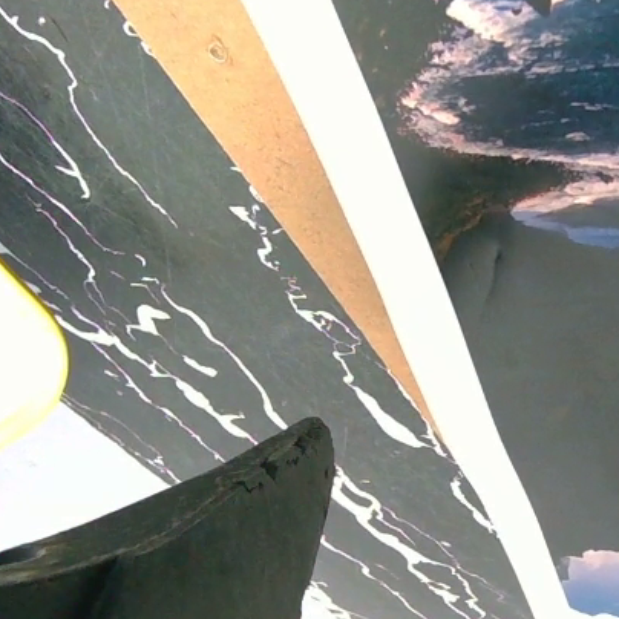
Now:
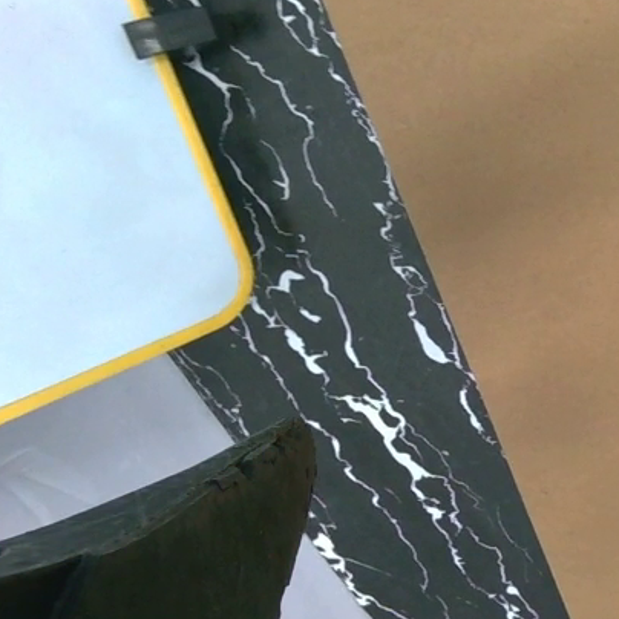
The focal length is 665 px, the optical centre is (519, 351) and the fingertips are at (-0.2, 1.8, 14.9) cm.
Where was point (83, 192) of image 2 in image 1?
out of view
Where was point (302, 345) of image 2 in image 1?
[207, 402]
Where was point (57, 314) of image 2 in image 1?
out of view
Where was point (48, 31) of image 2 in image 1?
out of view
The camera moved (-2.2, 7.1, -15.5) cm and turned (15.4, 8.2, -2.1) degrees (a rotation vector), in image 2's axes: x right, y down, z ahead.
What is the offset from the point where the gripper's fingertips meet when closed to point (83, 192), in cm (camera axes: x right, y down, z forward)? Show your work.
In image 1: out of view, so can't triangulate
Depth ≈ 25.7 cm
Right of the camera ≈ -17.1 cm
Down from the camera ≈ -6.2 cm
Offset = (right, down, depth) − fingertips = (-17.1, -6.2, 25.7) − (-0.2, 1.8, 14.9) = (-16.9, -8.0, 10.8) cm
Between the fingers? no
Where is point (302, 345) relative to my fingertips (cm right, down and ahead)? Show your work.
In image 1: (207, 402)
Lens distortion: small
Corrected for the turn = (207, 402) rotated by (-15.4, -8.2, 2.1) degrees = (52, 588)
Shift in x = 52 − 302 = -250 px
Pixels from centre = 52 − 519 = -467 px
Depth = (focal length × move right − pixels from centre × move ahead) ÷ shift = (665 × (-2.2) − (-467) × (-15.5)) ÷ (-250) = (-1463 − 7238.5) ÷ (-250) = -8701.5 ÷ (-250) = 34.8 cm
Right of the camera = (x − centre x) × depth ÷ focal length = (302 − 519) × 34.8 ÷ 665 = -11.4 cm
Down from the camera = (y − centre y) × depth ÷ focal length = (345 − 351) × 34.8 ÷ 665 = -0.3 cm
Offset = (right, down, depth) − fingertips = (-11.4, -0.3, 34.8) − (-0.2, 1.8, 14.9) = (-11.2, -2.1, 19.9) cm
Between the fingers? no
